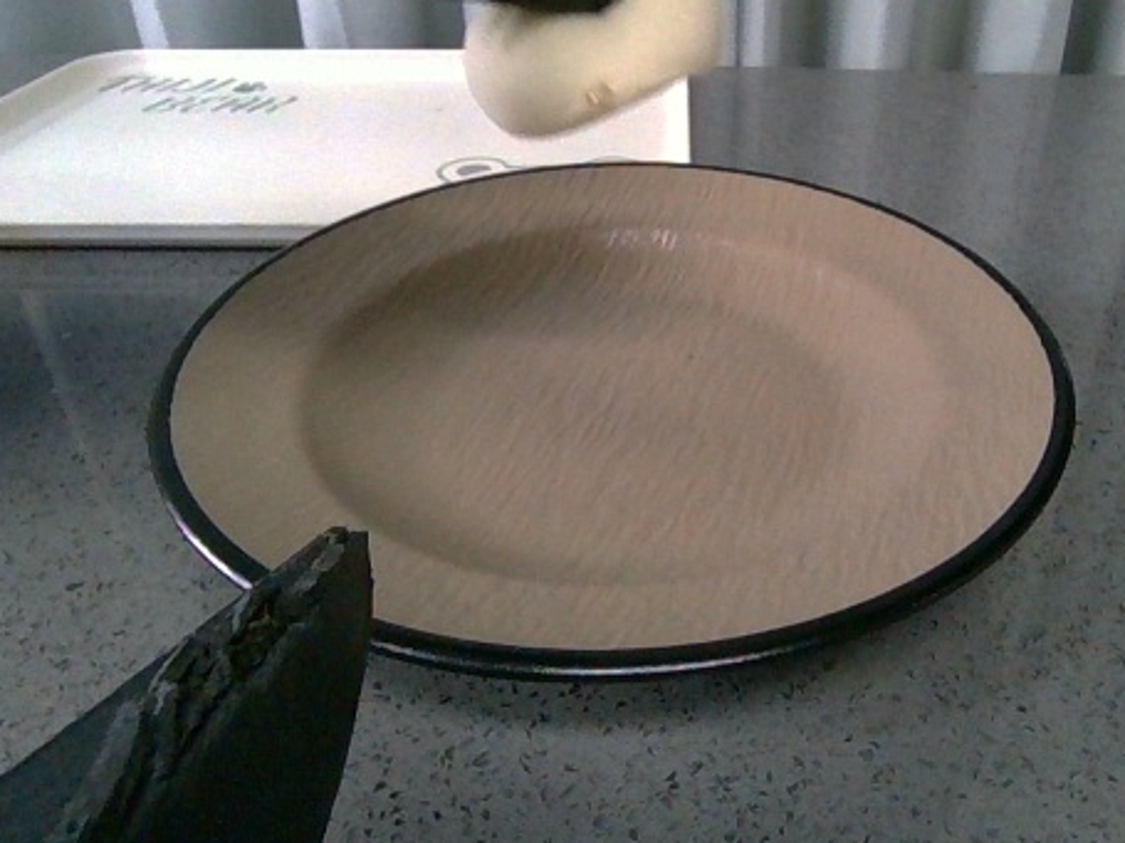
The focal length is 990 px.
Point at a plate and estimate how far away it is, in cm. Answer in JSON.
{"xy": [621, 404], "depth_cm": 28.4}
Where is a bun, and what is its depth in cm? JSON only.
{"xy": [607, 28], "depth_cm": 24.5}
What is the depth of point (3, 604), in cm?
23.5
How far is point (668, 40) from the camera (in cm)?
25.1
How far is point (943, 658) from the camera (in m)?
0.221
